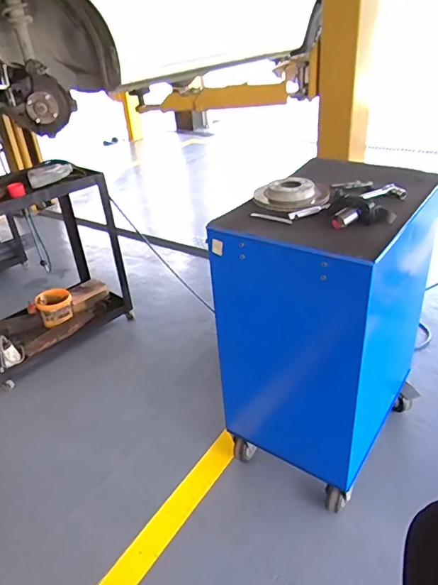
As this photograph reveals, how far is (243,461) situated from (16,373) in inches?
47.83

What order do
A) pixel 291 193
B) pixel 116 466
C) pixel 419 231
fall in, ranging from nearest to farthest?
pixel 291 193 → pixel 116 466 → pixel 419 231

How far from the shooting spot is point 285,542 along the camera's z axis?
140.9cm

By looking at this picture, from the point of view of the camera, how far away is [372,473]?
1.706 metres

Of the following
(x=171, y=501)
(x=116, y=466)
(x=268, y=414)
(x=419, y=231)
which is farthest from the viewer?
(x=419, y=231)

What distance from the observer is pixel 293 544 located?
140.5 cm

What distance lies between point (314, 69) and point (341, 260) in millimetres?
1427

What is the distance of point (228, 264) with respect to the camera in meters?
1.218

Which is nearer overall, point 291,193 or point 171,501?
point 291,193

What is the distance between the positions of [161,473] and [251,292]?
95.8 centimetres

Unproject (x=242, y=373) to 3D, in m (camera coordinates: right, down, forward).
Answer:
(0.074, 0.261, 1.429)

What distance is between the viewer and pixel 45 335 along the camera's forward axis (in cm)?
237.7

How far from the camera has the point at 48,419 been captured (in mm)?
2033

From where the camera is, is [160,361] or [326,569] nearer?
[326,569]

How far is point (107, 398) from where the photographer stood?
204.2 cm

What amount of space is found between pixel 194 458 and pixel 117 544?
1.327 ft

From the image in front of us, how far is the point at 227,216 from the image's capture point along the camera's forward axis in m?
1.318

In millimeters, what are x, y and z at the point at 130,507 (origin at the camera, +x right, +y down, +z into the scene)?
(-340, 819, 1700)

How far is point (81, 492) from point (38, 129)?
1468 mm

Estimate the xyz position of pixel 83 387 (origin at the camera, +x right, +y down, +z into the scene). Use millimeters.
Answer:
(-638, 445, 2092)

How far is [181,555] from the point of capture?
4.626 ft

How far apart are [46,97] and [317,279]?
1.318 m

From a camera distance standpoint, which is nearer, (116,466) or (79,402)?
(116,466)
